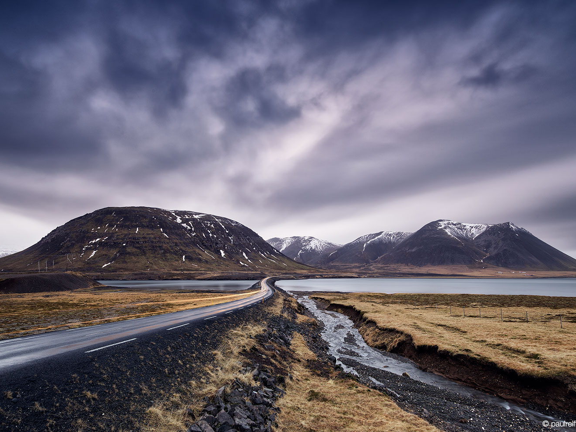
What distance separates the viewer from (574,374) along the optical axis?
17.7m

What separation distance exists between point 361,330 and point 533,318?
969 inches

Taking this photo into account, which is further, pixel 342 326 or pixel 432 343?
pixel 342 326

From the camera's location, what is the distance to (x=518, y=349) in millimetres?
22884

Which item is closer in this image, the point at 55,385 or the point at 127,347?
the point at 55,385

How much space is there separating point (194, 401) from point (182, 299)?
5406 centimetres

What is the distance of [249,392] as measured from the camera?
43.5ft

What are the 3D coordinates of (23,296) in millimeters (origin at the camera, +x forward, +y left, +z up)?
(68270, 69293, -21585)

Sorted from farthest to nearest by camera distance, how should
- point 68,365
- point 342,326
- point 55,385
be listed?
point 342,326 → point 68,365 → point 55,385

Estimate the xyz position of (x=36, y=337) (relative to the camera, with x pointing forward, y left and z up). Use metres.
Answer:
(17.97, 17.33, -8.48)

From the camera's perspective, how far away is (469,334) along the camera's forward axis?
29.4 meters

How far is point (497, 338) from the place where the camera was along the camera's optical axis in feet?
88.8

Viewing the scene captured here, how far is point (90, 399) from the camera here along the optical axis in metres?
9.47

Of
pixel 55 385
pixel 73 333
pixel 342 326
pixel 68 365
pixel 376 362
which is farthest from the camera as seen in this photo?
pixel 342 326

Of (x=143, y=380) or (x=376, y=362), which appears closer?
(x=143, y=380)

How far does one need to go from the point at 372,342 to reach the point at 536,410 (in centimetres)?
1744

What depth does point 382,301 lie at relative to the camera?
71586 mm

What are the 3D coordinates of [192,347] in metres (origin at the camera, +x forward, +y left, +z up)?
(17.65, 6.36, -8.86)

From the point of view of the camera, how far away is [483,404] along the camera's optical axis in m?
17.4

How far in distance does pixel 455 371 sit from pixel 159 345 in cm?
2315

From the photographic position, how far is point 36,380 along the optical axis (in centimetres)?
975

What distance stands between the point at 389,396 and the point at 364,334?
21.6m

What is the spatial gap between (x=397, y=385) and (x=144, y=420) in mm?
17619
